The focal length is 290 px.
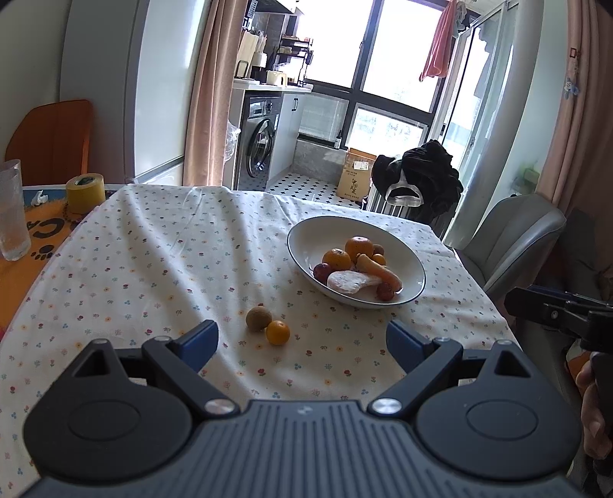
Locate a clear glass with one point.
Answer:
[12, 215]

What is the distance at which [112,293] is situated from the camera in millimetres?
285

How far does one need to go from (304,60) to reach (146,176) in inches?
86.24

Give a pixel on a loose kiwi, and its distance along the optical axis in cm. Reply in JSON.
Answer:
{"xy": [259, 318], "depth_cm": 29.1}

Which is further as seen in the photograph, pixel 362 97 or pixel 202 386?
pixel 362 97

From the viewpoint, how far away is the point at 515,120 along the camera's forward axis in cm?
93.7

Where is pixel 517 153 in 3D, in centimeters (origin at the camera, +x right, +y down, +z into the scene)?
(103.2, -49.1, 101.9)

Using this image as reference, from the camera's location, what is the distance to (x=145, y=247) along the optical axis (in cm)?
35.5

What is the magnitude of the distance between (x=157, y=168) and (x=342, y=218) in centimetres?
88.7

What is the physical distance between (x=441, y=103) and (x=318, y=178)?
1.513 meters

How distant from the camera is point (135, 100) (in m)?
0.730

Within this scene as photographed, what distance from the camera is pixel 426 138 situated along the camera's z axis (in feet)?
8.121

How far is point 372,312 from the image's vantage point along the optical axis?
0.363 meters

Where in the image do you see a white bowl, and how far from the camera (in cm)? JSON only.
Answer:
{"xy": [307, 238], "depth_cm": 43.2}

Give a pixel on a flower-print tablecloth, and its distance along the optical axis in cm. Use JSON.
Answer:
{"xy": [161, 249], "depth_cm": 35.7}

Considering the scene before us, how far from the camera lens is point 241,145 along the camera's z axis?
1.637 m

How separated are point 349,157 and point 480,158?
146.2 centimetres

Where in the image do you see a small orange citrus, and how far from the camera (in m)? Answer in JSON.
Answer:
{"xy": [278, 332], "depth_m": 0.281}

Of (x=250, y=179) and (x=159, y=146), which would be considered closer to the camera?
(x=159, y=146)

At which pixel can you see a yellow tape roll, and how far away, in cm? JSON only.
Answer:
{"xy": [85, 192], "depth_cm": 39.0}

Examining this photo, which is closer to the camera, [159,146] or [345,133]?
[159,146]

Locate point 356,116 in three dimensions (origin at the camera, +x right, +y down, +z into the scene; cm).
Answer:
(55.4, -142.6, 264.3)

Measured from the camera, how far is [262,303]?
33.2 centimetres
